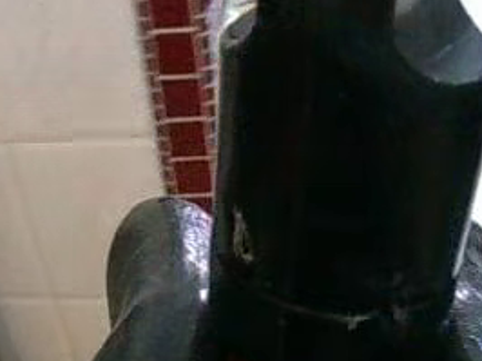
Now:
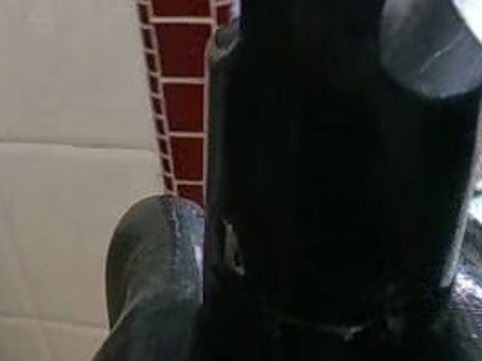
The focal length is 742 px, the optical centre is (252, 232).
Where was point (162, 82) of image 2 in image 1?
[160, 79]
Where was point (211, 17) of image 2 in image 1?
[192, 26]
